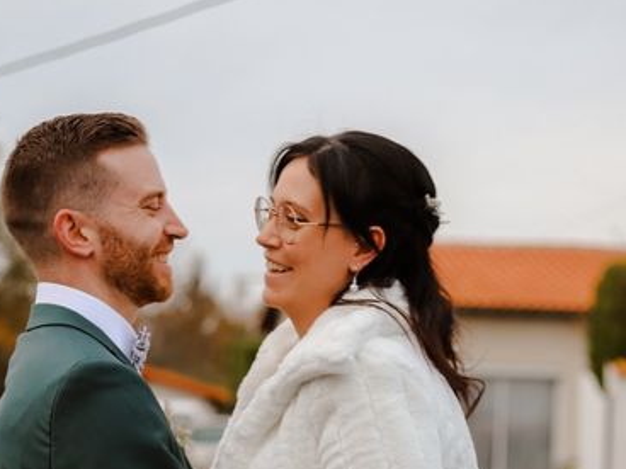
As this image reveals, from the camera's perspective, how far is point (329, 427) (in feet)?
9.77

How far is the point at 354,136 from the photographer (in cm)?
327

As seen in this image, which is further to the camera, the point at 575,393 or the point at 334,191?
the point at 575,393

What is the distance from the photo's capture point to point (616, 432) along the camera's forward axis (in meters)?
20.7

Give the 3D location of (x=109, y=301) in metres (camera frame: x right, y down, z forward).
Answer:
(-0.36, 0.12, 3.04)

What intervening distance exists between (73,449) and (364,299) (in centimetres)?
71

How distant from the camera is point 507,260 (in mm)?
40909

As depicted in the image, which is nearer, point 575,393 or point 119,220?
point 119,220

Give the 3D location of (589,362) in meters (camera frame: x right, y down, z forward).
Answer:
(3.81, 1.77, 24.00)

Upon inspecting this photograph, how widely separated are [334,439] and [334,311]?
0.29 m

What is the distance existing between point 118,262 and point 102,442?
411mm

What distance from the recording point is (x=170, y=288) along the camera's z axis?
3153 millimetres

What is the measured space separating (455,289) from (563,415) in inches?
148

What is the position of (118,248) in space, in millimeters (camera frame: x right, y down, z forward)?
(-340, 25, 3013)

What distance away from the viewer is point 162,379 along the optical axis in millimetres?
59572

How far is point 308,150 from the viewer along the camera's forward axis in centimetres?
331

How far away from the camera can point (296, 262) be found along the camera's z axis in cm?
327

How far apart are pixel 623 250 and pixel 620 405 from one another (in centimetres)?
2360

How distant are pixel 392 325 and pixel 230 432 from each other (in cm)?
35

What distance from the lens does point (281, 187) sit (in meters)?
3.28

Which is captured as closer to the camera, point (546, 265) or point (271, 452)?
point (271, 452)
